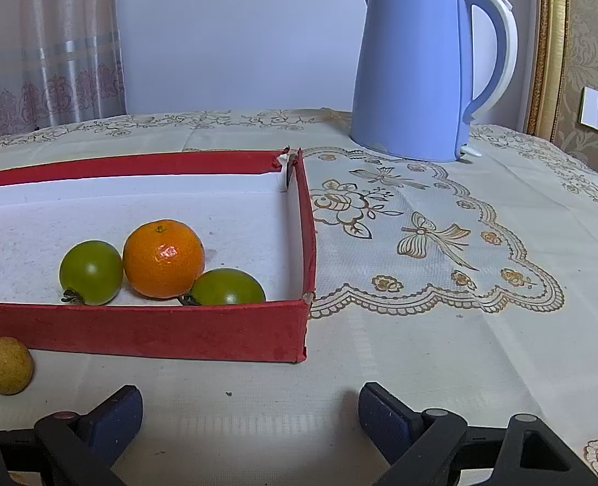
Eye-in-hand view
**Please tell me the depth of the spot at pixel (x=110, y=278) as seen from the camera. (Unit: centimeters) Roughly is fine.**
roughly 19 centimeters

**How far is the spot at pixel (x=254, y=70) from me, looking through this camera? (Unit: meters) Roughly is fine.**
roughly 1.08 meters

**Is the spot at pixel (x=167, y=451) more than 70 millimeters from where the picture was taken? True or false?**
true

